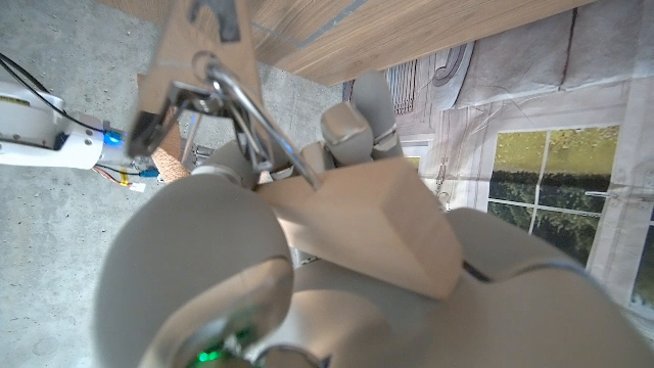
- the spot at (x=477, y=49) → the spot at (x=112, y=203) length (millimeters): 1003
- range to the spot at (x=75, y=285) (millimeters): 627
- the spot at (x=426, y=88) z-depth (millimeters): 617
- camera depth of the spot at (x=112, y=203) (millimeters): 643
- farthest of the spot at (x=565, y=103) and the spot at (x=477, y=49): spot at (x=477, y=49)
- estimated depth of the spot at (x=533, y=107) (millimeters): 418
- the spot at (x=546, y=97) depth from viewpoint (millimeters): 404
